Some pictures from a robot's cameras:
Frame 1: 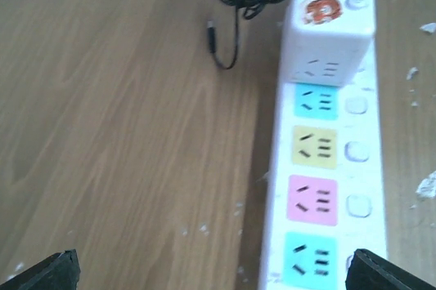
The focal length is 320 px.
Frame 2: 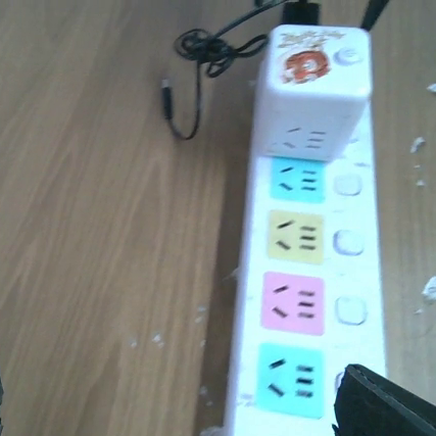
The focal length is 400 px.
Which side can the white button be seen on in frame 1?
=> right
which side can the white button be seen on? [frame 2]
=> right
